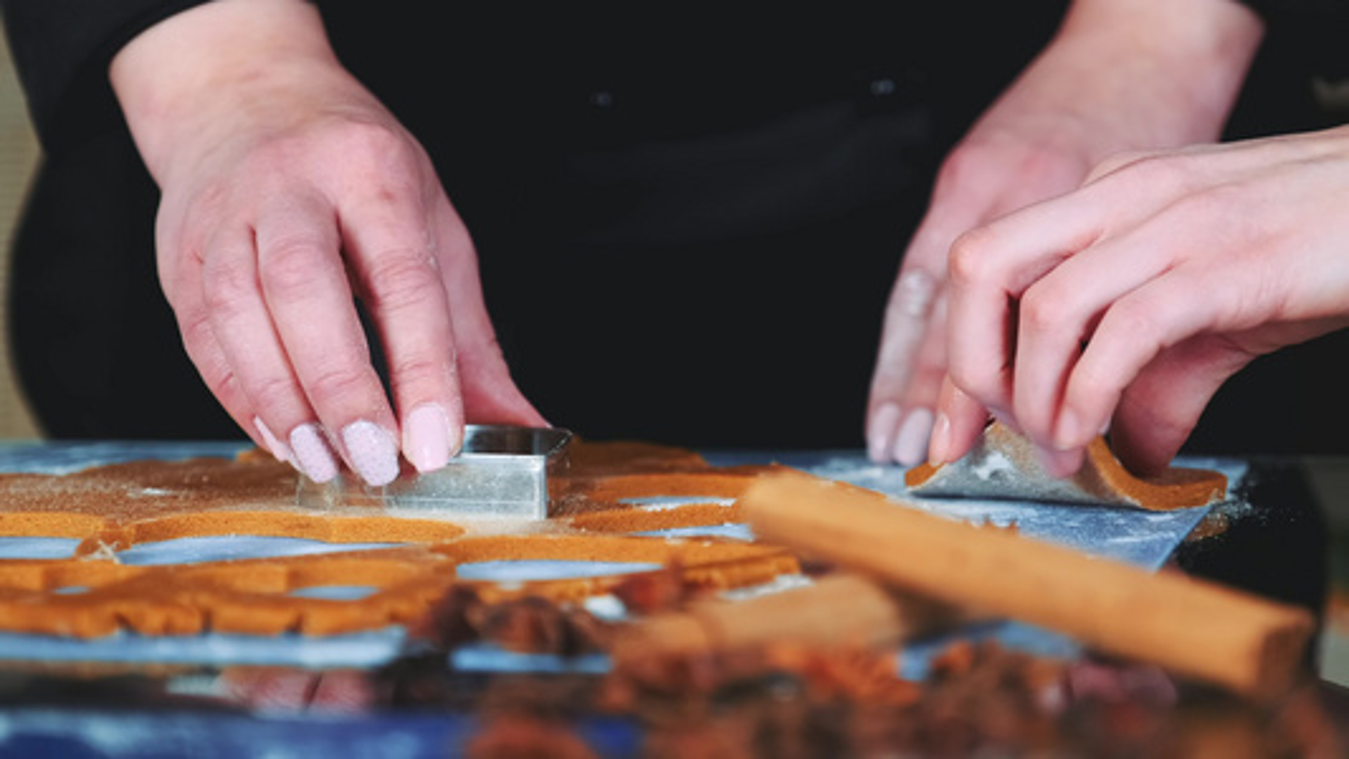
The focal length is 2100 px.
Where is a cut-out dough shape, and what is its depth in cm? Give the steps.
Location: (1087, 487)
Opposite edges: (912, 469), (1226, 489)
Span in the image = √((1226 - 912)² + (489 - 469)²) = 315 px
Actual span ≈ 7.3 cm
Distance = focal length · actual span / span in the image = 2100 · 7.3 / 315 = 48.7 cm
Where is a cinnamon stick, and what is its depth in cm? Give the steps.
Location: (1038, 585)
Opposite edges: (740, 499), (1297, 656)
Span in the image = √((1297 - 740)² + (656 - 499)²) = 579 px
Actual span ≈ 9.4 cm
Distance = focal length · actual span / span in the image = 2100 · 9.4 / 579 = 34.1 cm
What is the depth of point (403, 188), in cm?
49.3
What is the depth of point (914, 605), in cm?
35.7
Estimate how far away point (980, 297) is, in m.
0.439
